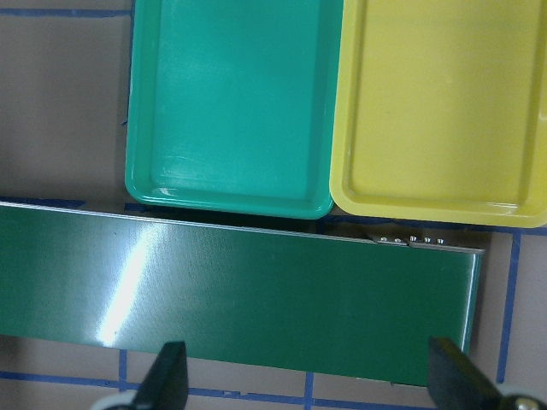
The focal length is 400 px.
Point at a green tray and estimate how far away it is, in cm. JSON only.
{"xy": [232, 97], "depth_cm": 48.4}
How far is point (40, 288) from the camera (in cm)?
44.5
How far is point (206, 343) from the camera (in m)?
0.438
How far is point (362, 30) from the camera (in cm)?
46.6
